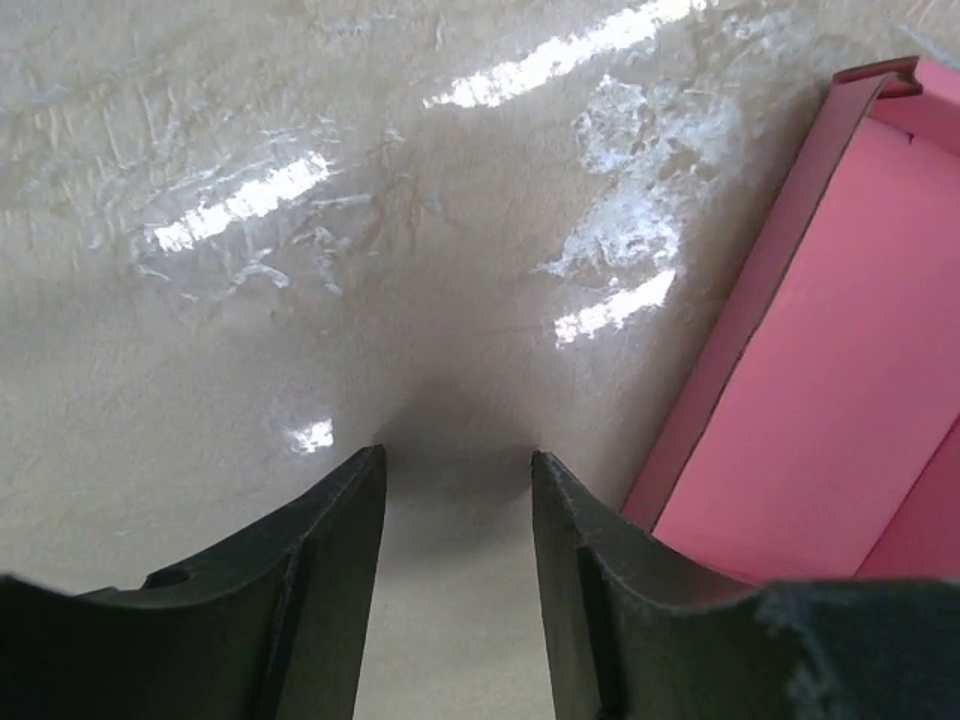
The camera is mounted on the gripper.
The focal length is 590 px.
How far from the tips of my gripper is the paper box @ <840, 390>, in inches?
4.0
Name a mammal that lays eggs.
The platypus
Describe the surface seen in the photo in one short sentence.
It is a glossy, greyish-beige surface with whitish scuffs and worn patches.
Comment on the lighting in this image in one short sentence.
Bright light reflects off the surface in several blown-out white streaks.
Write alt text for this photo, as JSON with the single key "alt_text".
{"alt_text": "Two dark gripper fingers above a scuffed, shiny surface, with an open pink box at the right."}
